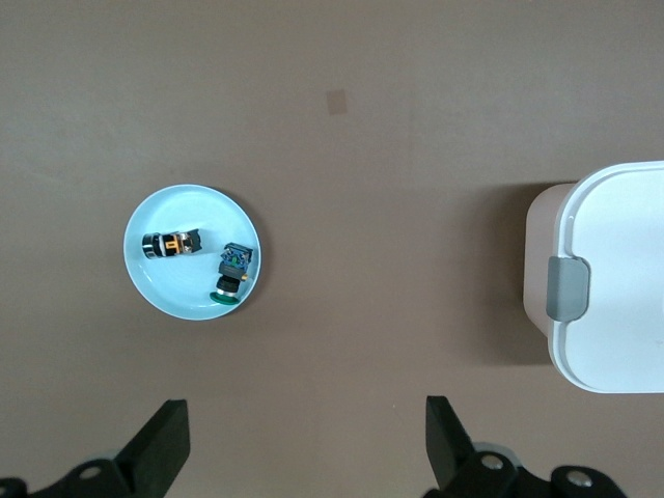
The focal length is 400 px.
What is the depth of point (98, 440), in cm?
61.5
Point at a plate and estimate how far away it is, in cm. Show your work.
Pixel: (176, 284)
Opposite edges: (123, 252), (259, 252)
Apparent size = 259 - 123 = 136 px
Real size ≈ 18.4 cm
Depth = focal length · real size / apparent size = 400 · 18.4 / 136 = 54.1 cm
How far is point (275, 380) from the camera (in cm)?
58.8
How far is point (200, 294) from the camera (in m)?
0.560
